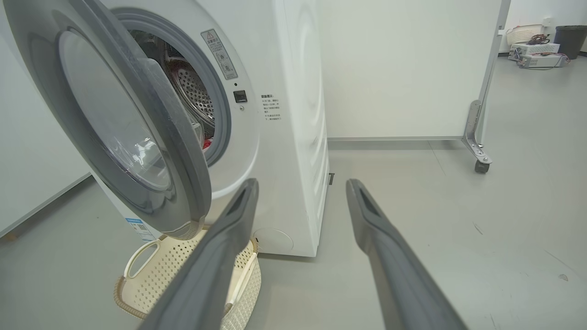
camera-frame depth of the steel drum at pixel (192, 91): 0.436 metres
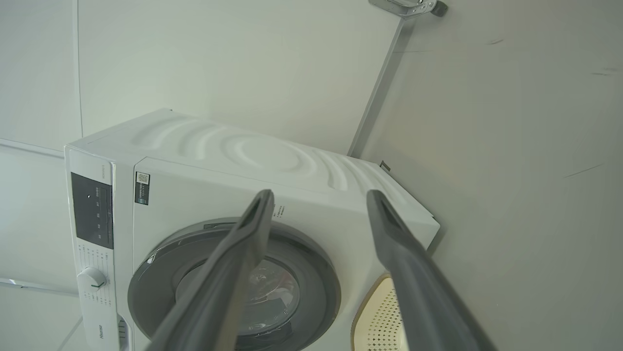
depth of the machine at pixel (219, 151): 0.541 metres
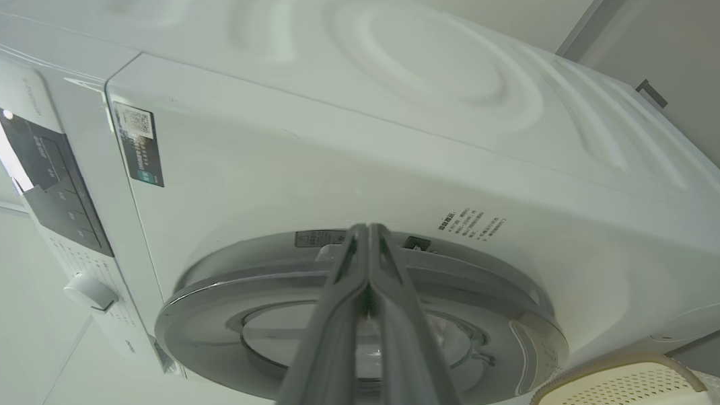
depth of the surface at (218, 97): 0.162 metres
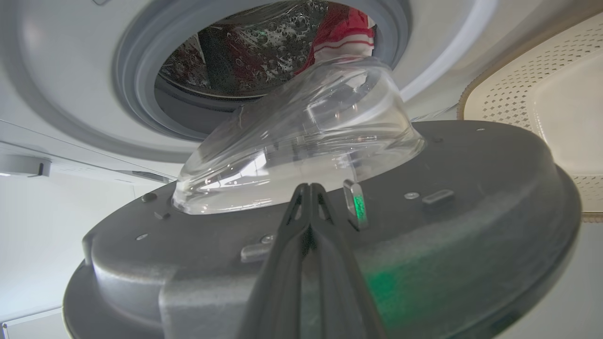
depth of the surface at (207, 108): 0.287 metres
